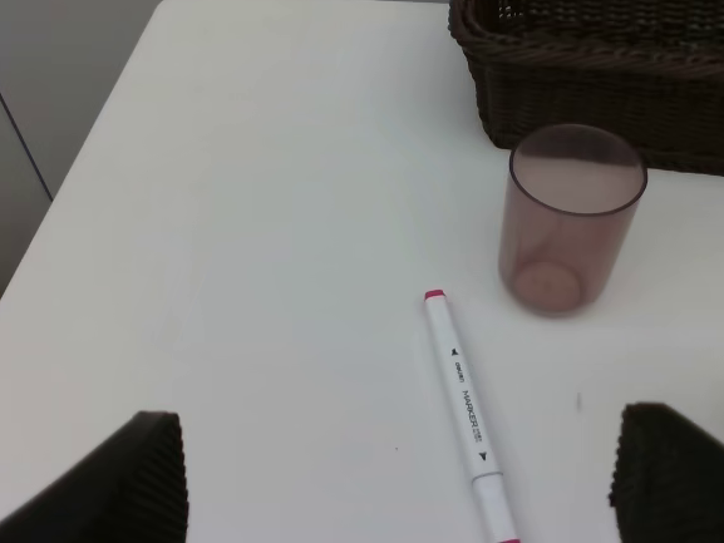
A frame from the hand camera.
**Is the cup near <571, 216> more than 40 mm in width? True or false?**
True

